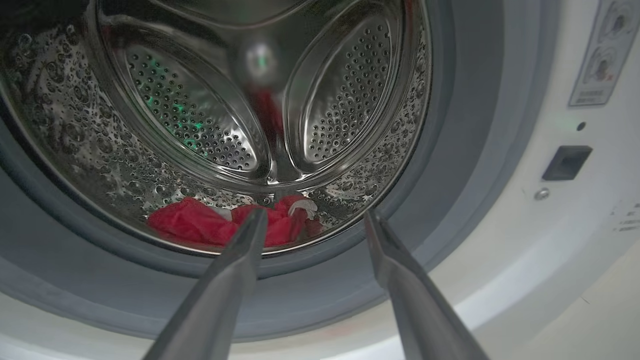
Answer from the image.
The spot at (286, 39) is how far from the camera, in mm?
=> 398 millimeters
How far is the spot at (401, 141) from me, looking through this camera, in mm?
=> 409 millimeters
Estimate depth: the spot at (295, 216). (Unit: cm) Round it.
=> 38 centimeters
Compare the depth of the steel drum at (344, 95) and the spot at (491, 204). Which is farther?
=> The steel drum at (344, 95)
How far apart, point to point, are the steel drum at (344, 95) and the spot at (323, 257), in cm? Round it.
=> 33 centimeters
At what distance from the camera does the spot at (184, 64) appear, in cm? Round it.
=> 41 centimeters
